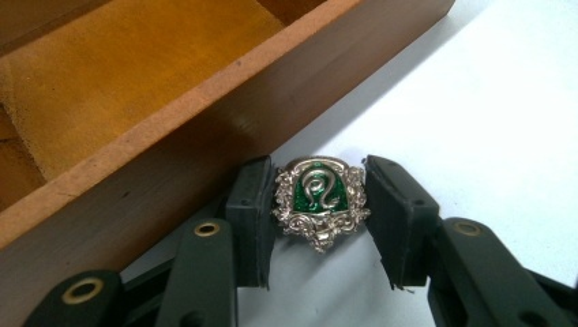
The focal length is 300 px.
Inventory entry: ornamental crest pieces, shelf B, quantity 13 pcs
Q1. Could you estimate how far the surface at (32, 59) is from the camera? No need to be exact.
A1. About 13 cm from the camera.

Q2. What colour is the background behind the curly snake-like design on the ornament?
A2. Green

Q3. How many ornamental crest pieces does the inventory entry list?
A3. The entry lists 13 pieces.

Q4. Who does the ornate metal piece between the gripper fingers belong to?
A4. Can't tell from the photo

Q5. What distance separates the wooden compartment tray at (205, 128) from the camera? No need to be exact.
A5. Depth: 7 cm.

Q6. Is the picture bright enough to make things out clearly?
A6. Yes, it's well lit

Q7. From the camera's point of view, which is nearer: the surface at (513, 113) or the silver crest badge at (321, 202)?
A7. The silver crest badge at (321, 202) is closer.

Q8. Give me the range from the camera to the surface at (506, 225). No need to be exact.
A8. Maybe 11 cm.

